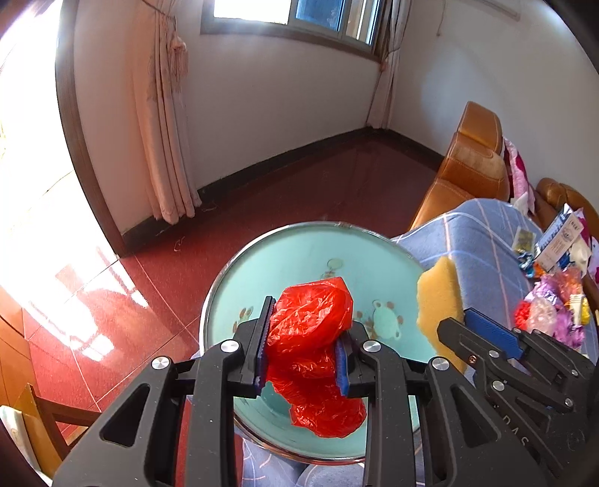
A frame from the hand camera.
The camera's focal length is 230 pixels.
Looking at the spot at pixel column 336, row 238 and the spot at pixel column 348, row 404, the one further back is the spot at pixel column 336, row 238.
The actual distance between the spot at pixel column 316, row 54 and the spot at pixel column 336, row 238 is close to 142 centimetres.
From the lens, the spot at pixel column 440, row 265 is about 13 centimetres away.
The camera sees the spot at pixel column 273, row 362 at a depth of 9 centimetres.
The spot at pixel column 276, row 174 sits 145 centimetres from the camera.
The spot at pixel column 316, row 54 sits 106 centimetres from the camera.
